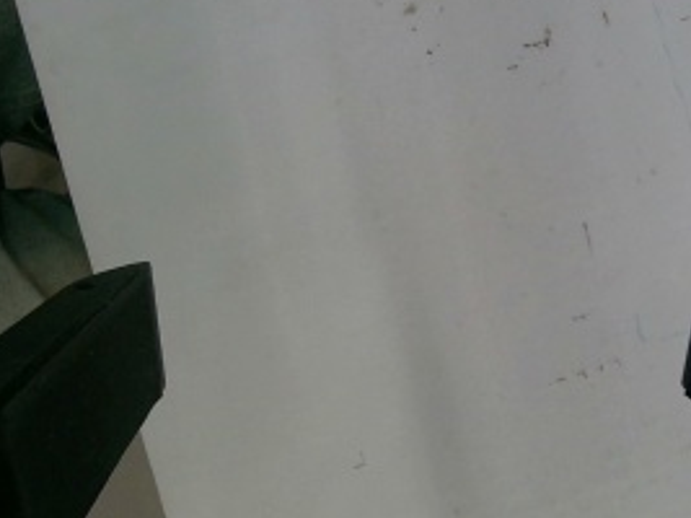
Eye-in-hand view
(1) How far do you reckon the surface at column 436, row 353 is from the surface at column 94, row 477 (m)?
Solution: Roughly 0.211 m
(2) Compared with the surface at column 86, row 451, is the surface at column 436, row 353 farther from the camera? Return a boolean.
Solution: True
(3) What's the difference between how far the surface at column 29, row 117 is and how far the surface at column 94, row 477 is from the camera (m)?
Solution: Roughly 0.419 m
(4) Compute the depth of the surface at column 397, row 392 in camera coordinates. Answer in m.
Solution: Roughly 0.275 m
(5) In terms of distance to the camera, which is greater: the surface at column 68, row 325 or the surface at column 516, row 327?
Solution: The surface at column 516, row 327
(6) If I drew a straight line from the surface at column 516, row 327 to the surface at column 86, row 451, how long would it be (m)?
Solution: Roughly 0.228 m
(7) Work out how far the surface at column 397, row 392 is from the surface at column 68, row 325. Answer in m.
Solution: Roughly 0.215 m
